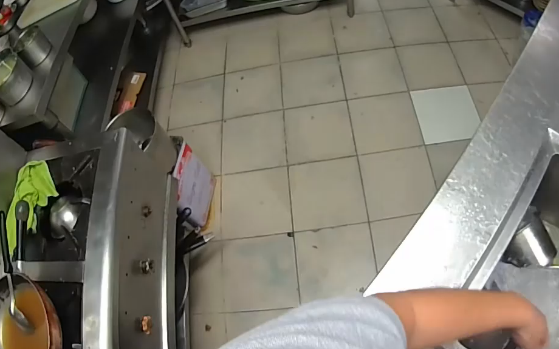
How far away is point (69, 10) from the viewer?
1.103 meters

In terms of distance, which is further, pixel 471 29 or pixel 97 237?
pixel 471 29

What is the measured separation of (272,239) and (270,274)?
143 mm

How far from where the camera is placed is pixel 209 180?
5.269 ft

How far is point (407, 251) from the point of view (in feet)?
1.830

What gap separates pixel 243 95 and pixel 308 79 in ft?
1.119

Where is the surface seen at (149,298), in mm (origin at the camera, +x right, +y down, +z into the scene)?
(-357, 333, 935)

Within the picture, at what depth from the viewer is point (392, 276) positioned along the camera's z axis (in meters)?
0.543

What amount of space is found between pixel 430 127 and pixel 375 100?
0.958ft

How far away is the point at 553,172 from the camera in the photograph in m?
0.697

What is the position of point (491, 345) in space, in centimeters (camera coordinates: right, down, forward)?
(42.5, 36.0, 62.0)

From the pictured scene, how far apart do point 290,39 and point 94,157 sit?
1.344 m

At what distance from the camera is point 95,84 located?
142.7 cm

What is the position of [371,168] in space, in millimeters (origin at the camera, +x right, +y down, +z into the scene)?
(389, -26, 1553)

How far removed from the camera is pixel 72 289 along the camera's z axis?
753 mm

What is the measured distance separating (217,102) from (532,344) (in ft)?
5.684

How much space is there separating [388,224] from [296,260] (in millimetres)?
390

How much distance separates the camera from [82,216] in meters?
0.842

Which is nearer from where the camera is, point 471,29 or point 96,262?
point 96,262

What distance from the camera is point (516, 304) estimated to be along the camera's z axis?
0.408 m
